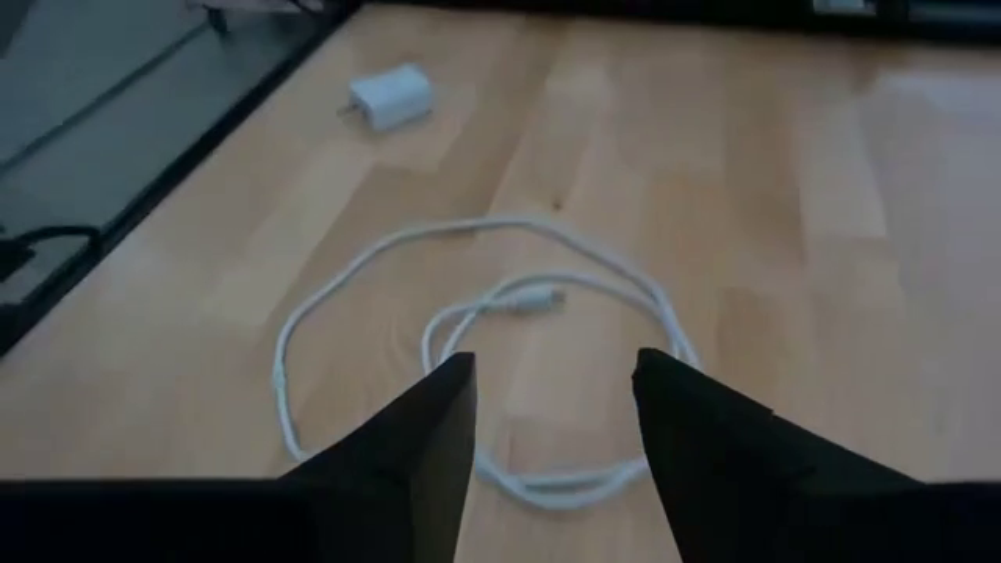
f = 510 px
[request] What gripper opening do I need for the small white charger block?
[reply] roughly 0.048m
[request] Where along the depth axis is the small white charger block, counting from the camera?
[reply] It's 0.335m away.
